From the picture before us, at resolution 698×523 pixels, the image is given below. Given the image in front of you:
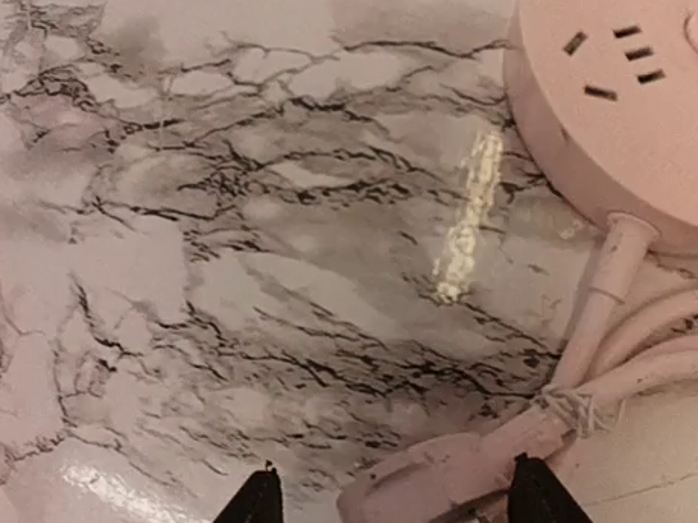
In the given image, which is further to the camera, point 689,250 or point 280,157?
point 280,157

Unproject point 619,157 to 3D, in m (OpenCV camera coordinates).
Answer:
(0.056, -0.021, 0.097)

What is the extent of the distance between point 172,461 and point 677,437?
0.137 m

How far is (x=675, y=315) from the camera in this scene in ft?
0.375

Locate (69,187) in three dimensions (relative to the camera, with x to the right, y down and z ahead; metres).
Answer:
(-0.092, -0.023, 0.155)

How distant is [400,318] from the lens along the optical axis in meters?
0.131

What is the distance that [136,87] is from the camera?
0.156m

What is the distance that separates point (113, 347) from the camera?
0.144 meters

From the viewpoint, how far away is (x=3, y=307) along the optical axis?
0.503ft

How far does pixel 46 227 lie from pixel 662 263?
185mm

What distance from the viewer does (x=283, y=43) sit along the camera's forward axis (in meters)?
0.149

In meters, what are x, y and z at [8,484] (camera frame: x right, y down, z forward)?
(-0.118, 0.078, 0.144)

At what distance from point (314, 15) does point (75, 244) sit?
10.3cm

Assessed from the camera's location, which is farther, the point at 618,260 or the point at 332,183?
the point at 332,183

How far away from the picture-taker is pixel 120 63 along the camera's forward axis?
15.9 centimetres

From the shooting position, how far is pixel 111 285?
0.147 meters

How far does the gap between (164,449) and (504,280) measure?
103 mm

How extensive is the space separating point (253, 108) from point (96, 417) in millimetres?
103

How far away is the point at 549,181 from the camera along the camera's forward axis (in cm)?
12.9

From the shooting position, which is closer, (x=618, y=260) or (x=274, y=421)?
(x=618, y=260)

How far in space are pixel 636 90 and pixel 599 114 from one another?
1.1 centimetres
